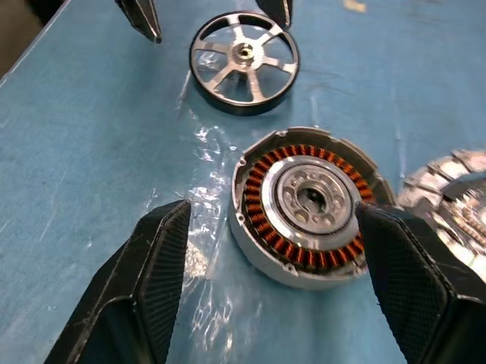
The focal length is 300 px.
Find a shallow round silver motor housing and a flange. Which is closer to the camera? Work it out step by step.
Shallow round silver motor housing: at (301, 180), depth: about 16.7 cm
Flange: at (247, 54), depth: about 21.5 cm
Depths: 16.7 < 21.5
Answer: shallow round silver motor housing
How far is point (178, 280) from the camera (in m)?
0.086
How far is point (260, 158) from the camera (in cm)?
17.3
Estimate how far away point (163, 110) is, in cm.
21.8
